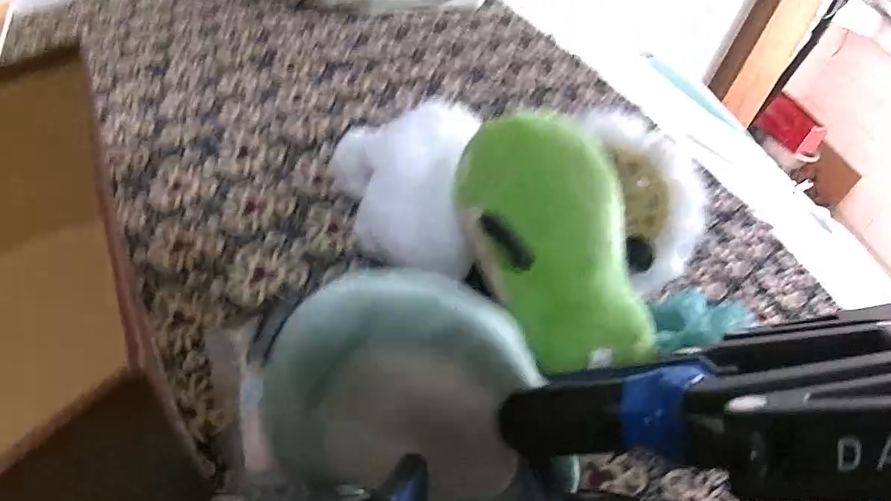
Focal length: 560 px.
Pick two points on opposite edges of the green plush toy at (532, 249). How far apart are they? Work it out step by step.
Actual size ~ 6.8 cm
Opposite edges: (478, 263), (624, 227)
Size in pixels = sqrt((624 - 478)**2 + (263 - 227)**2) = 150 px
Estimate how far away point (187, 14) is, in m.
0.419
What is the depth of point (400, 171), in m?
0.264
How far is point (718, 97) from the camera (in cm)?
140.2
